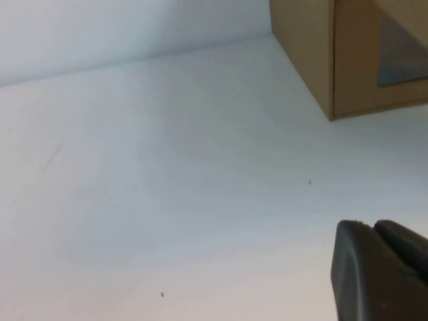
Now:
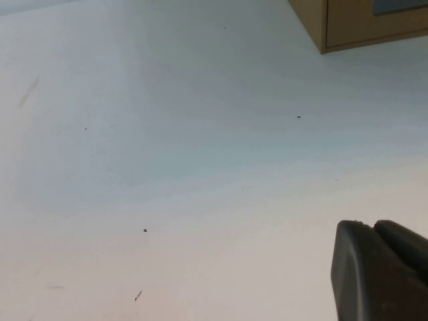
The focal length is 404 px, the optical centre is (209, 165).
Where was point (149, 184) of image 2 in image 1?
[165, 253]
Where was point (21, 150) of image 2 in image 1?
[42, 218]
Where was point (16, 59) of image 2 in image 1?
[39, 126]
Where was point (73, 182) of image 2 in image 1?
[92, 251]
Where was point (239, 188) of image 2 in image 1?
[254, 259]
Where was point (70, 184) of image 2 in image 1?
[89, 254]
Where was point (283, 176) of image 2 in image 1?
[297, 247]
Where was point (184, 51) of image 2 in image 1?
[198, 117]
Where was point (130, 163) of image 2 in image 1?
[147, 231]
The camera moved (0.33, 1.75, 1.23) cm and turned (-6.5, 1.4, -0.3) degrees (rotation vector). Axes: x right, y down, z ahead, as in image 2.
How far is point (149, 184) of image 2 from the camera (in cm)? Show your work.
Match in image 1: (165, 253)
Lens distortion: small
Without the rotation = (165, 253) rotated by (6.5, -1.4, 0.3) degrees = (156, 206)
Shift in y = 206 - 184 = 22 px
Pixels from centre = 206 - 165 = 41 px
Depth = (focal length · move down - pixels from centre · move ahead) / shift = (404 · 1.75 - 41 · 1.23) / 22 = (707 - 50.43) / 22 = 656.57 / 22 = 29.8 cm
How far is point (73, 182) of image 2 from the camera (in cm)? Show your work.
Match in image 1: (92, 251)
Lens distortion: small
Without the rotation = (92, 251) rotated by (6.5, -1.4, 0.3) degrees = (83, 204)
Shift in y = 204 - 182 = 22 px
Pixels from centre = 204 - 165 = 39 px
Depth = (focal length · move down - pixels from centre · move ahead) / shift = (404 · 1.75 - 39 · 1.23) / 22 = (707 - 47.97) / 22 = 659.03 / 22 = 30.0 cm
